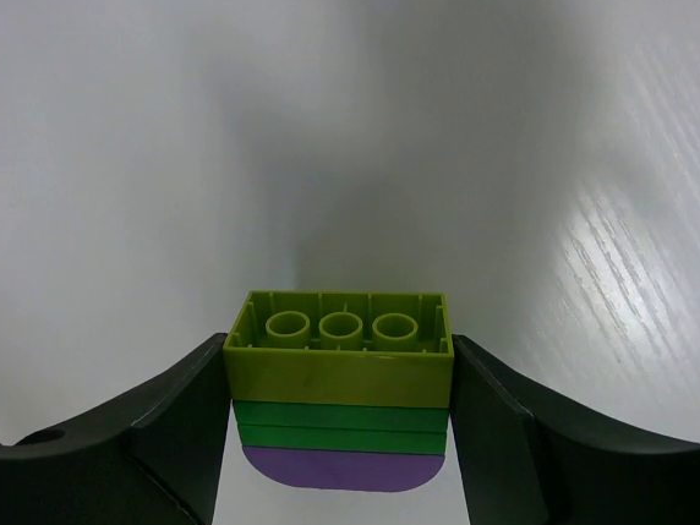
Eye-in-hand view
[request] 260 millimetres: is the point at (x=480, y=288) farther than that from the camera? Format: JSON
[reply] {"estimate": false}
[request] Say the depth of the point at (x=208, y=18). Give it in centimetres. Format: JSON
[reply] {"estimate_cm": 16.2}
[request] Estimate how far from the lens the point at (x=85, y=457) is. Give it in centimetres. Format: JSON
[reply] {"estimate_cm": 6.0}
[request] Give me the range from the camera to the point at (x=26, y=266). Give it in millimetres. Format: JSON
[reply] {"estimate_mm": 219}
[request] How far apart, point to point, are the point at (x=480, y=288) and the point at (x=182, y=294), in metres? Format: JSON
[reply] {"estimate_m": 0.118}
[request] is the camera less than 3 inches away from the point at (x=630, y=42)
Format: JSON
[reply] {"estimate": false}
